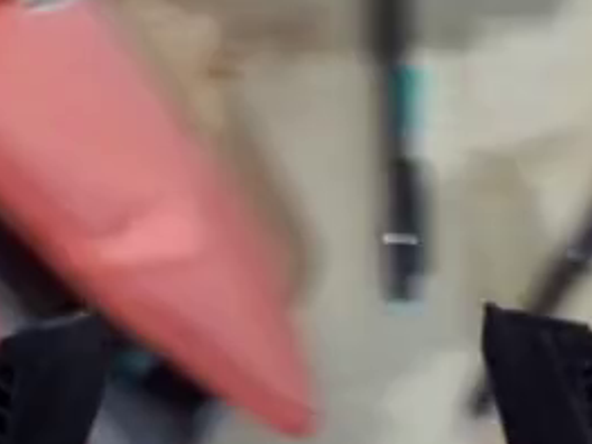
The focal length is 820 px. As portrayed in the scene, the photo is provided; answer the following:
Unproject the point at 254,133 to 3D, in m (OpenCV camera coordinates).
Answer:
(-0.015, -0.032, 0.303)

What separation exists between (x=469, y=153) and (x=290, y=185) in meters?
0.069

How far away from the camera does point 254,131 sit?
0.302 meters

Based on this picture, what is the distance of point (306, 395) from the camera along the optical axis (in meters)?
0.264

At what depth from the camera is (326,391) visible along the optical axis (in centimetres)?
34.3

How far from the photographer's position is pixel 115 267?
0.227m

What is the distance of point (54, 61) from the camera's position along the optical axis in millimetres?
231

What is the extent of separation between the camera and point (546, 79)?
12.00 inches

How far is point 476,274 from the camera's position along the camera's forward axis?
33.0cm

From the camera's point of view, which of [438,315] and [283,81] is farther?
[438,315]

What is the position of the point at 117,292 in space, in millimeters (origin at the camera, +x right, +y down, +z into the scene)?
(-50, 20, 228)

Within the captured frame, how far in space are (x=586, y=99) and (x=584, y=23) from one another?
0.091ft

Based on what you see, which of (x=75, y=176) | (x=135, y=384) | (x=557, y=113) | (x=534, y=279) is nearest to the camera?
(x=75, y=176)

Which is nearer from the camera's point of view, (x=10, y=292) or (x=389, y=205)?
(x=10, y=292)

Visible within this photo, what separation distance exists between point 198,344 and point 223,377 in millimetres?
15

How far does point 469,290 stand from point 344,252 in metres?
0.055

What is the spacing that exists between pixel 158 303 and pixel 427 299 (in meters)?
0.136

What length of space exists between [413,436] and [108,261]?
0.605 ft

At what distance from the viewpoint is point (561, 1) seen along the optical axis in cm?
29.5

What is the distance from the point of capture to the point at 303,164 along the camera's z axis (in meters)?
0.308

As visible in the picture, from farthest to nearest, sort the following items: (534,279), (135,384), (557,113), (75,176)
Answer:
(534,279) → (557,113) → (135,384) → (75,176)

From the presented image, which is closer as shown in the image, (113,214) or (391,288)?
(113,214)

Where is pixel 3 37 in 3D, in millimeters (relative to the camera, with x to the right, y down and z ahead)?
(-78, -49, 223)
